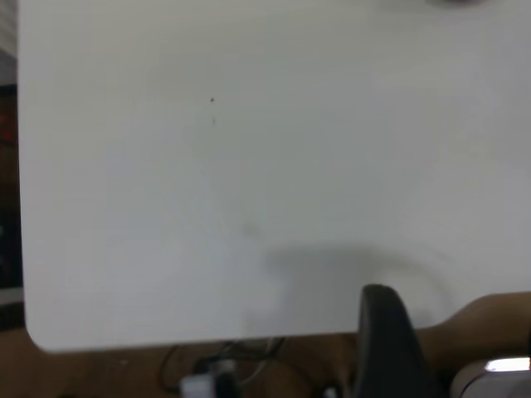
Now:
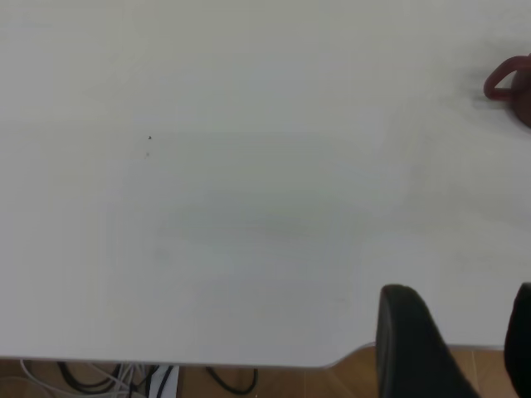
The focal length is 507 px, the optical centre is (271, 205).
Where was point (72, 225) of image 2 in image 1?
[158, 213]
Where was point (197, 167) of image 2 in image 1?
[265, 128]
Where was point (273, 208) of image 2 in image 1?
[355, 162]
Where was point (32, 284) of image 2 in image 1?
[139, 277]
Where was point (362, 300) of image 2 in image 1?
[465, 252]
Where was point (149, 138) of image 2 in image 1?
[209, 101]
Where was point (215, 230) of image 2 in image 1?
[297, 197]
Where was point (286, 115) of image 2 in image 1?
[354, 41]
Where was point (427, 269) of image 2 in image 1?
out of view
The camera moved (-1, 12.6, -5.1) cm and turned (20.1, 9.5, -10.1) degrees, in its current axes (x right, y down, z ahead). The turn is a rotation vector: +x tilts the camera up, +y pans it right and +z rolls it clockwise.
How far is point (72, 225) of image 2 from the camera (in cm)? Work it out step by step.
Match in image 1: (158, 213)
Lens distortion: small
Corrected for the turn = (158, 213) rotated by (-20.1, -9.5, 10.1) degrees = (38, 373)
Shift in y = 373 − 225 = 148 px
Pixels from centre = 373 − 205 = 168 px
Depth = (focal length × move down − pixels from centre × move ahead) / shift = (507 × 12.6 − 168 × (-5.1)) / 148 = (6388.2 − (-856.8)) / 148 = 7245 / 148 = 49.0 cm
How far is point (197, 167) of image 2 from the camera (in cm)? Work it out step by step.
Match in image 1: (265, 128)
Lens distortion: small
Corrected for the turn = (265, 128) rotated by (-20.1, -9.5, 10.1) degrees = (177, 300)
Shift in y = 300 − 167 = 133 px
Pixels from centre = 300 − 205 = 95 px
Depth = (focal length × move down − pixels from centre × move ahead) / shift = (507 × 12.6 − 95 × (-5.1)) / 133 = (6388.2 − (-484.5)) / 133 = 6872.7 / 133 = 51.7 cm
